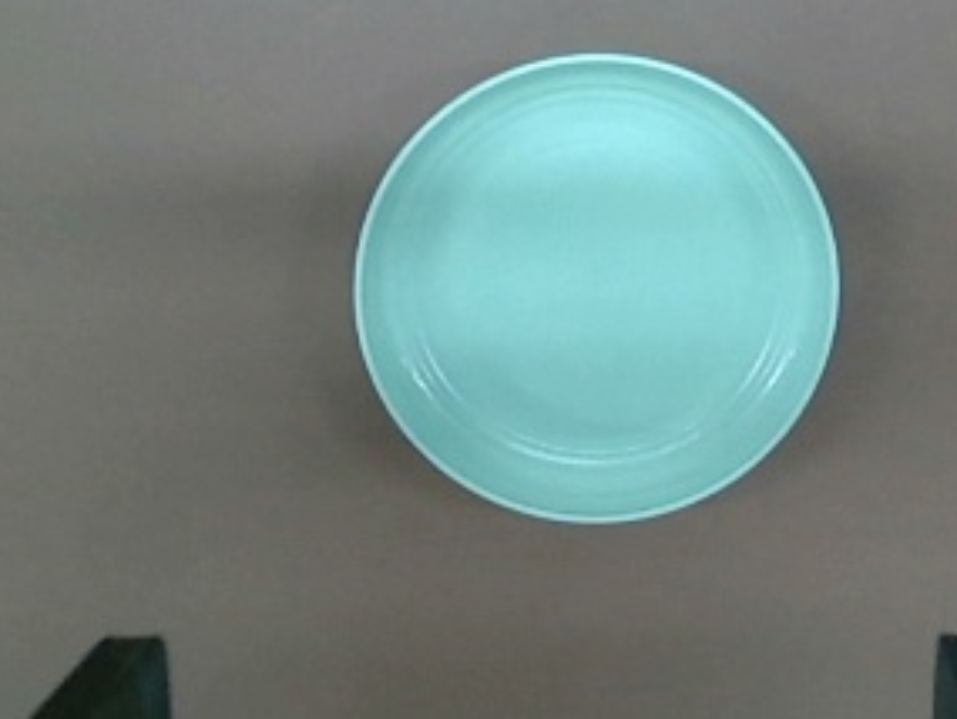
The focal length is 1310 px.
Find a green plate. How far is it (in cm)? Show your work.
Location: (596, 283)
Edge pixels: (357, 288), (837, 288)
Size in pixels = 837 - 357 = 480 px
True size ~ 19.8 cm
Distance from the camera = focal length * true size / size in pixels = 1310 * 19.8 / 480 = 54.0 cm
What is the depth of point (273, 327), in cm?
55.4
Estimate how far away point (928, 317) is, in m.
0.570
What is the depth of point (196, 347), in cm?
55.3
